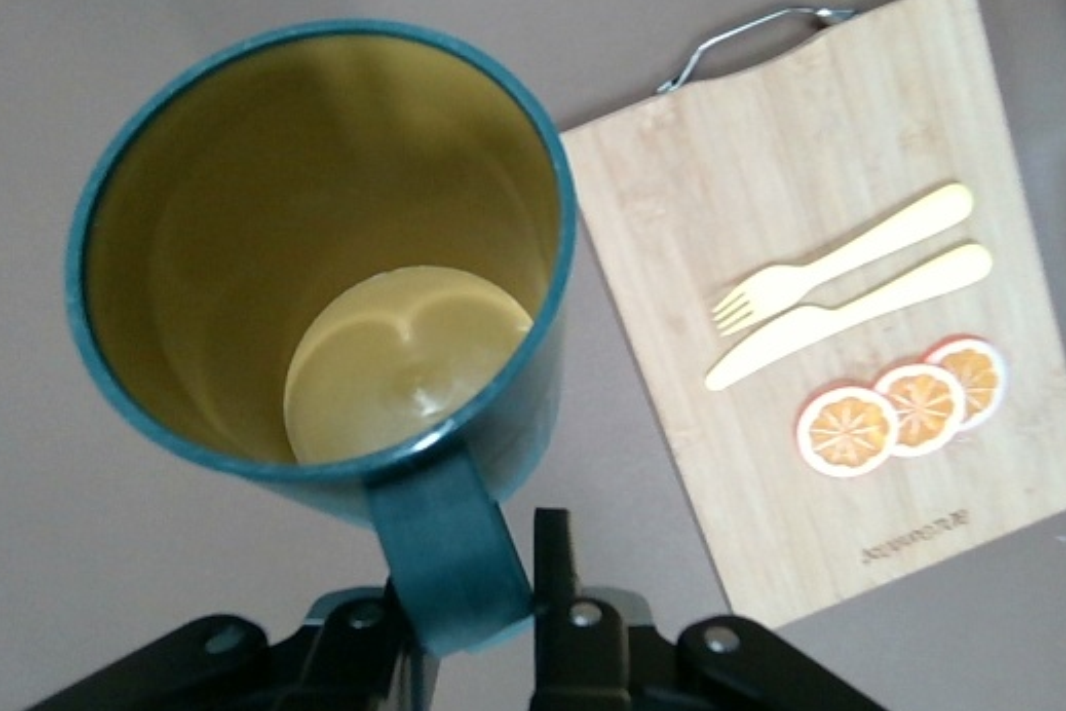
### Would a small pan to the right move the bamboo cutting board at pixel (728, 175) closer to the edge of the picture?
No

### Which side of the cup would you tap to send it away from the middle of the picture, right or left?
Right

